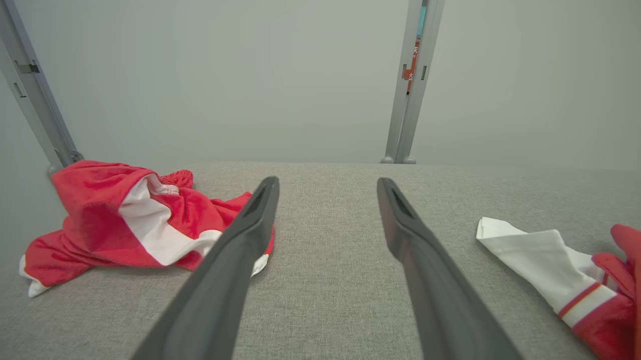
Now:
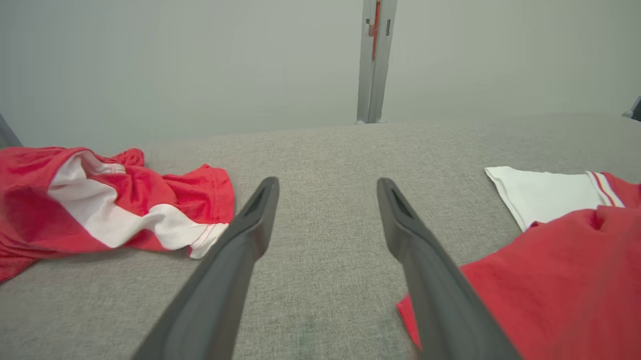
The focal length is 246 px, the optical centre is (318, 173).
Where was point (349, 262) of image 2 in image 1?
[380, 308]
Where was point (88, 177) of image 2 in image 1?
[150, 197]
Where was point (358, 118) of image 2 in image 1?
[387, 154]
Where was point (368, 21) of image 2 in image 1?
[405, 66]
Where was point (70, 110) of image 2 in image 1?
[123, 121]
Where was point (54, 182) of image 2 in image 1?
[125, 201]
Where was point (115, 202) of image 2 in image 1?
[168, 221]
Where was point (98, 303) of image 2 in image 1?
[146, 317]
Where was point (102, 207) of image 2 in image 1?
[158, 226]
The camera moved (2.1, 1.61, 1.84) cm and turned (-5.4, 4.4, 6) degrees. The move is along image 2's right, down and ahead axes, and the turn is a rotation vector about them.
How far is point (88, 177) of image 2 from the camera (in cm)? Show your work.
In image 1: (150, 197)
Lens distortion: too large to triangulate
Depth by eye ≈ 21.2 cm
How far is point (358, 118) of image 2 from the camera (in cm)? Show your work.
In image 1: (387, 154)
Lens distortion: small
Corrected for the turn = (387, 154) rotated by (5.4, -4.4, -6) degrees = (364, 125)
Parallax in y = 125 − 118 = 7 px, too small to triangulate
Depth by eye ≈ 70.9 cm
